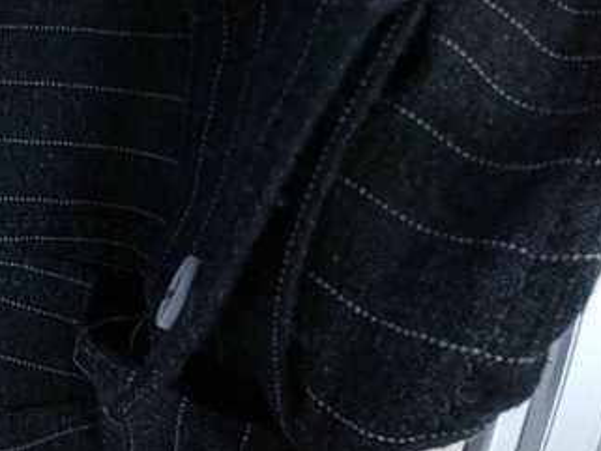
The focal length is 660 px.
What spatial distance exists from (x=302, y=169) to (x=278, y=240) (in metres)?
0.011

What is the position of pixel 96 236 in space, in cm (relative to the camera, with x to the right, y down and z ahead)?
(-3.9, 0.3, 12.4)

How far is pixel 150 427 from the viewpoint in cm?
11.4

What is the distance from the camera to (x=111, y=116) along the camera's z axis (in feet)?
0.389

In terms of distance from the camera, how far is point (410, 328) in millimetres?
81

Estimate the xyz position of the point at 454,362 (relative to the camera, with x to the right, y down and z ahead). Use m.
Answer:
(0.018, 0.017, 0.077)

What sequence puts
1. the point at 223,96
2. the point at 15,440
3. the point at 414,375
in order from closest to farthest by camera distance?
the point at 414,375 → the point at 223,96 → the point at 15,440

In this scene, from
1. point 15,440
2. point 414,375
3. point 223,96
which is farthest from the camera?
point 15,440

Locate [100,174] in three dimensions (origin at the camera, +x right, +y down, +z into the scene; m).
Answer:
(-0.038, -0.009, 0.121)

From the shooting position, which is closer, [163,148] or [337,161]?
[337,161]

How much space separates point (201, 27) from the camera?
11.2 centimetres

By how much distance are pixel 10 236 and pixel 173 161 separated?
0.036m

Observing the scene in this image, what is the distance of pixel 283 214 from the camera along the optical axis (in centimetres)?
9.2

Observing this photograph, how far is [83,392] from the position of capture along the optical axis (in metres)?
0.130

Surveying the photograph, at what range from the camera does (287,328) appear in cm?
9.0

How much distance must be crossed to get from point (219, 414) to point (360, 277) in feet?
0.130

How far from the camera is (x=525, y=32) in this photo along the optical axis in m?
0.090

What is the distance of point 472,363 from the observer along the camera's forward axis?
0.077 meters

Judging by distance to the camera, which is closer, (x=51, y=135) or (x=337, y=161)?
(x=337, y=161)

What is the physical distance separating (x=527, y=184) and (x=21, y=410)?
108 millimetres

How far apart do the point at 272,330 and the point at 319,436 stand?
0.017 m

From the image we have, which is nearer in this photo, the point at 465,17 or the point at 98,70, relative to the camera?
the point at 465,17

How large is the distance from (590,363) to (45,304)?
13.7 centimetres
